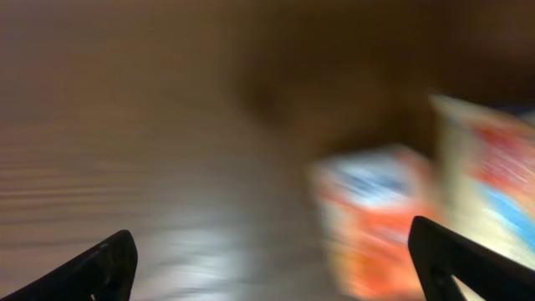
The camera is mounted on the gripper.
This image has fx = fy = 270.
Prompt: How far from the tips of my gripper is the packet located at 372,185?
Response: approximately 9.0 cm

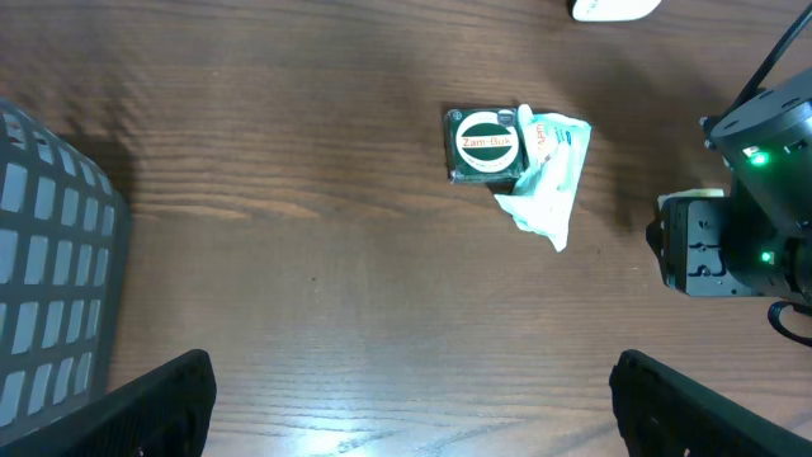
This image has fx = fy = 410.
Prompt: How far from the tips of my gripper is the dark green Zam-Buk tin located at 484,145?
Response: approximately 29.6 cm

